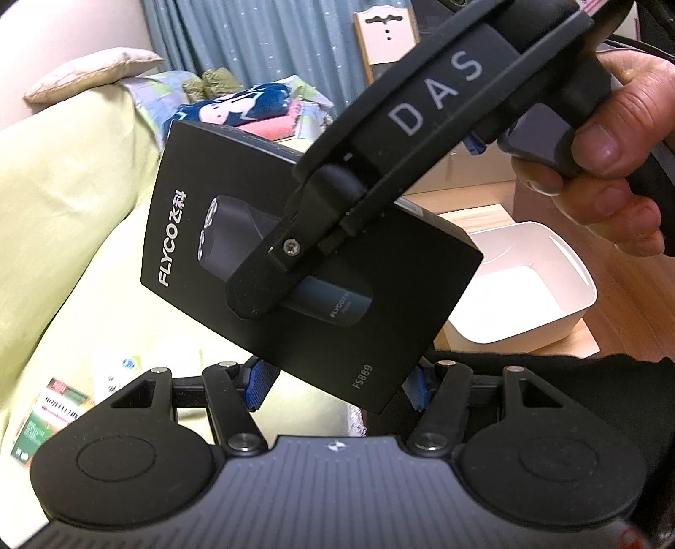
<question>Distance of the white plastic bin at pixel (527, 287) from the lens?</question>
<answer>That's 59.6 centimeters.</answer>
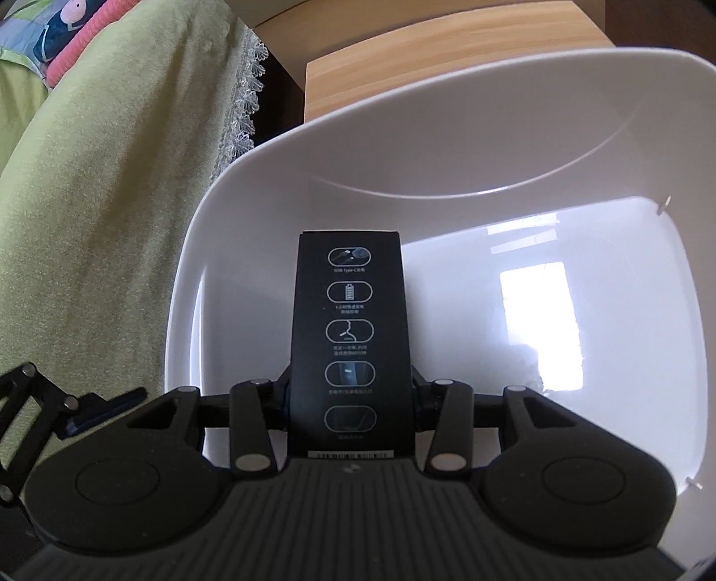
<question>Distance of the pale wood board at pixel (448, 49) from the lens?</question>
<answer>That's 25.9 centimeters.</answer>
